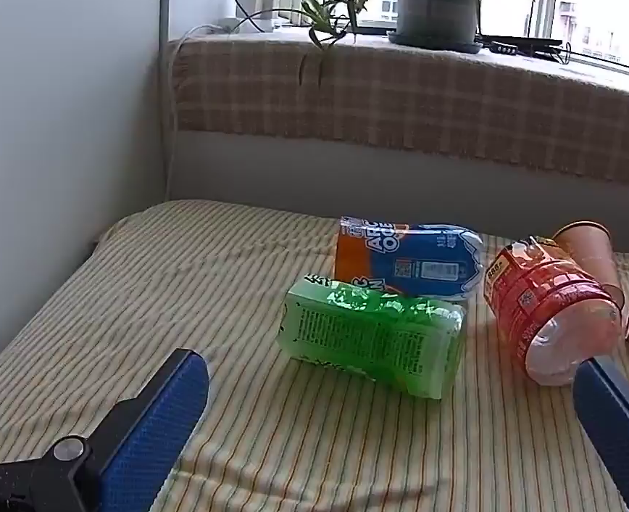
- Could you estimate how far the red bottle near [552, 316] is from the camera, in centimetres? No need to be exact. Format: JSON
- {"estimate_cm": 25}
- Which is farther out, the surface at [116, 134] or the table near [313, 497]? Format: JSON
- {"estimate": "surface at [116, 134]"}
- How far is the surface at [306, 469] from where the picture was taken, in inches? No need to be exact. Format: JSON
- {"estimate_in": 10}
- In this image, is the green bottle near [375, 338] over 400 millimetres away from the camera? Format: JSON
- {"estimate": false}
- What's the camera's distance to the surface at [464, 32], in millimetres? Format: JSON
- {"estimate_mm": 577}
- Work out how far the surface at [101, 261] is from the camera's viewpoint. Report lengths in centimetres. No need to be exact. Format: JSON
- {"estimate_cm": 43}
